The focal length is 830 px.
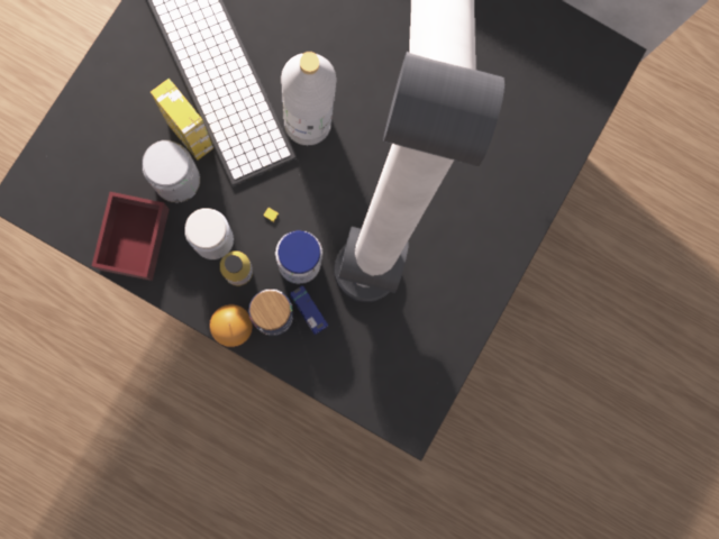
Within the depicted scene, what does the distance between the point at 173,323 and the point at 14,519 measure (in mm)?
606

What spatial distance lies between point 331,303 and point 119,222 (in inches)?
16.28

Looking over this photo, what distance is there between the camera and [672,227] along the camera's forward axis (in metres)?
2.229

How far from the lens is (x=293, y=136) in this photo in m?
1.524

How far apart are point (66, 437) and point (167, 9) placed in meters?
1.097

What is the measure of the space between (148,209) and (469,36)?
84.1 cm

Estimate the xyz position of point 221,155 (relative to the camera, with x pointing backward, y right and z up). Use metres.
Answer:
(-1.524, -0.253, 0.210)

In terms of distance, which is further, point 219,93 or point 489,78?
point 219,93

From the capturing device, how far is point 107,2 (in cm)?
219.2

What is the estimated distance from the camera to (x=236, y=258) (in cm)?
140.1

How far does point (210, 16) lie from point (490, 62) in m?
0.538

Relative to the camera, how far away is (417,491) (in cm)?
209.8

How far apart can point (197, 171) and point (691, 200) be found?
1.407m

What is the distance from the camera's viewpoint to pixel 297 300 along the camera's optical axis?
4.737 ft

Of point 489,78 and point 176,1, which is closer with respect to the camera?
point 489,78

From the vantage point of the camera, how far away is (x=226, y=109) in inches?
60.32

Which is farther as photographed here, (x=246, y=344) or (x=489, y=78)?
(x=246, y=344)

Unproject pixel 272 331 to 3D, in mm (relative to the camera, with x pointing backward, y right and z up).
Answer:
(-1375, -145, -103)

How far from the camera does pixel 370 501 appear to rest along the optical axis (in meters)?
2.087

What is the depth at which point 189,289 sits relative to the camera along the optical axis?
150.5 centimetres

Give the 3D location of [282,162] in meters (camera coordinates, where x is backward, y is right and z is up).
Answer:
(-1.531, -0.142, 0.198)
